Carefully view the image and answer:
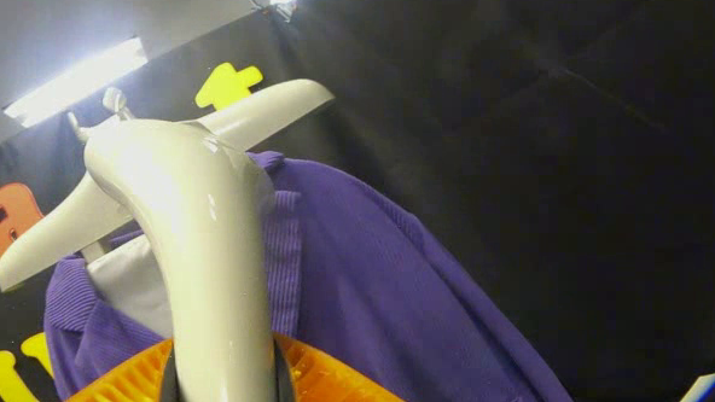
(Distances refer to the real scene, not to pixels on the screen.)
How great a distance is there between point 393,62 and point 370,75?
0.447 feet

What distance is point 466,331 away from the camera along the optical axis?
0.961 feet

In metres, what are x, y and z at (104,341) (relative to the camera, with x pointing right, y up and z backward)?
(-0.173, -0.126, -0.231)

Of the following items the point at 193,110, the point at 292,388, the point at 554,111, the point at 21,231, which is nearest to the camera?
the point at 292,388

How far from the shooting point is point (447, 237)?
0.948 meters

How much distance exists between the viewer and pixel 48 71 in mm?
1907

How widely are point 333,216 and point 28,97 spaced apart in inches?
112.91

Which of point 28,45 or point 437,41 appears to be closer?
point 437,41

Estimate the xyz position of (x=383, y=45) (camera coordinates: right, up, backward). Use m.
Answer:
(0.086, 0.428, -0.911)

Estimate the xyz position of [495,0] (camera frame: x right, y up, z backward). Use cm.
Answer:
(25.4, 34.6, -53.9)

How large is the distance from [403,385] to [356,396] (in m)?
0.201

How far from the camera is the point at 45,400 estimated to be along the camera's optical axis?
60.4 centimetres

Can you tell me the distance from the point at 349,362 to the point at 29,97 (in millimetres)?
2936

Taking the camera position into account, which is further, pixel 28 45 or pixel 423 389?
pixel 28 45

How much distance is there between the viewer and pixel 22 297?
25.98 inches

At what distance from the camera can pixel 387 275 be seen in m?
0.289

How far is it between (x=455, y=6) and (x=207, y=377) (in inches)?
28.85

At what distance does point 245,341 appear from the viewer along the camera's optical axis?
10.7 cm

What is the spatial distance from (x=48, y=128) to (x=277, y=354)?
106.3 cm

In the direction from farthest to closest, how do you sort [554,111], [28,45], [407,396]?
[28,45] → [554,111] → [407,396]

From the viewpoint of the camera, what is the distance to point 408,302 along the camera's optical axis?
28.9cm

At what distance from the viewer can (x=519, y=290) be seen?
2.797ft

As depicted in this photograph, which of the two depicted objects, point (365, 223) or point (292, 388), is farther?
point (365, 223)
